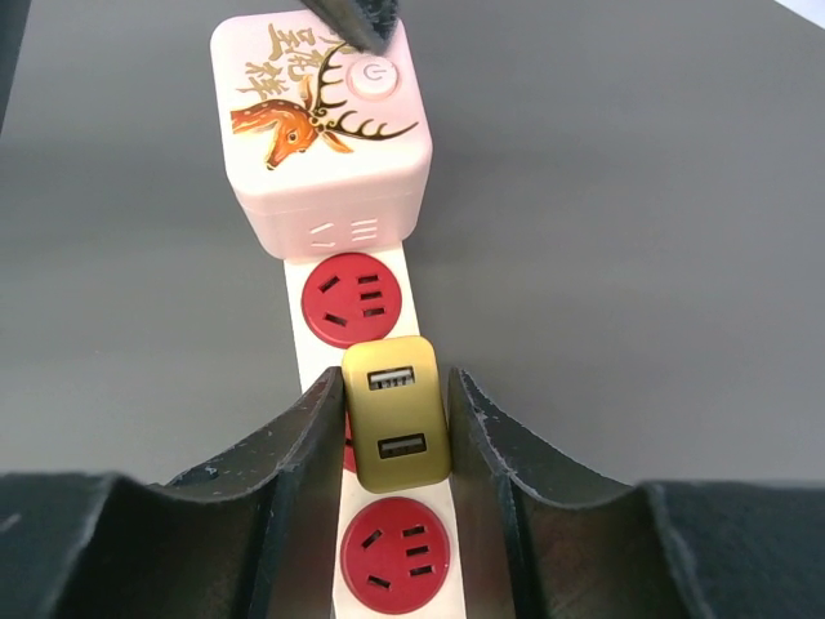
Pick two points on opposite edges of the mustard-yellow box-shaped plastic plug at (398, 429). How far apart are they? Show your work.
Physical size ~ 4.1 cm
Endpoints: (385, 339), (408, 488)
Size in the image = sqrt((408 - 385)**2 + (488 - 339)**2) = 151 px
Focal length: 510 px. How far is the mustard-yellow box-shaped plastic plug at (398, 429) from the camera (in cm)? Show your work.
Depth = focal length * physical size / size in the image = 510 * 4.1 / 151 = 13.8 cm
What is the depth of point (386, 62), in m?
0.14
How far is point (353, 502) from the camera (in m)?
0.17
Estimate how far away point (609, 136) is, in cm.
24.6
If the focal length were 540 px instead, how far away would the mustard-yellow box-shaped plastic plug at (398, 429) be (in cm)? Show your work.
Depth = focal length * physical size / size in the image = 540 * 4.1 / 151 = 14.7 cm
